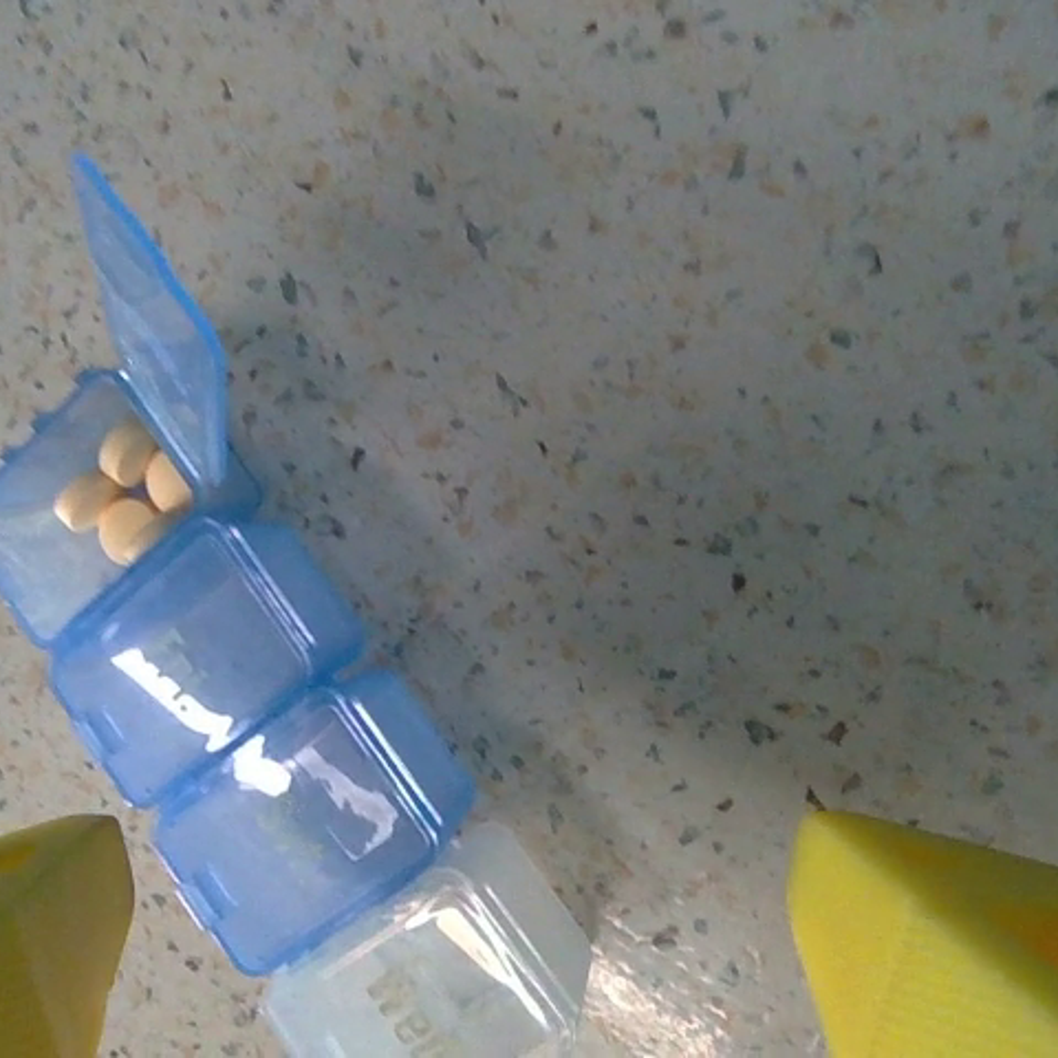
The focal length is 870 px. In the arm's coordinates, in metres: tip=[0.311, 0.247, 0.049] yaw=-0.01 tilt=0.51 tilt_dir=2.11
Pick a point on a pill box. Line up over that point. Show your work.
Pill box: pixel (468, 968)
Where the gripper would land: (528, 760)
Gap right in the picture ≈ -0.006 m
Gap up in the picture ≈ -0.026 m
Picture right, in the arm's axes = (cos(yaw), sin(yaw)) = (cos(-0.01), sin(-0.01)) = (1.000, -0.010)
Picture up, in the arm's axes = (-sin(yaw), cos(yaw)) = (0.010, 1.000)
Move = gap right · picture right + gap up · picture up = -0.006 · (1.000, -0.010) + (-0.026) · (0.010, 1.000) = (-0.006, -0.026) m
Target = tip + move = (0.311, 0.247) + (-0.006, -0.026) = (0.305, 0.221) m
Distance to move = √((-0.006)² + (-0.026)²) = 0.027 m
Lined up already (within 0.02 m)? 0.027 ≥ 0.02, so no
